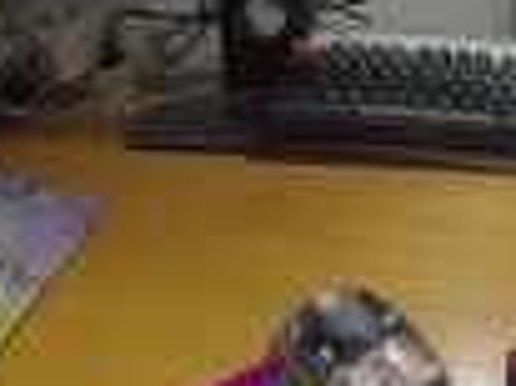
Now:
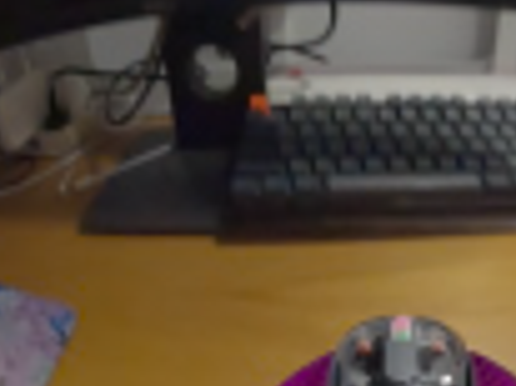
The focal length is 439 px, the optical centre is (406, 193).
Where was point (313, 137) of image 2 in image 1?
[347, 73]
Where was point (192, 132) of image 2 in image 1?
[238, 72]
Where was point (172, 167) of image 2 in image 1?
[216, 99]
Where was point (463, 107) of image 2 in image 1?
[488, 62]
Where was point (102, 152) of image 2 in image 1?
[152, 88]
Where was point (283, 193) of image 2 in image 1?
[313, 114]
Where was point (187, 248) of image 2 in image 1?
[221, 163]
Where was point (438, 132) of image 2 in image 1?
[462, 79]
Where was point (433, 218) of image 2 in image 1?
[450, 152]
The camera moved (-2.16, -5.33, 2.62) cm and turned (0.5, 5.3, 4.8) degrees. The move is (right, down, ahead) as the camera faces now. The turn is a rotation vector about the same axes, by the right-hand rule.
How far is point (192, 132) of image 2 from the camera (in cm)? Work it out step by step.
Same point in image 1: (238, 72)
Lens distortion: too large to triangulate
Depth ≈ 41.4 cm
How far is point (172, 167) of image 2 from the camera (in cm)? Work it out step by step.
Same point in image 1: (216, 99)
Lens distortion: too large to triangulate
Depth ≈ 40.0 cm
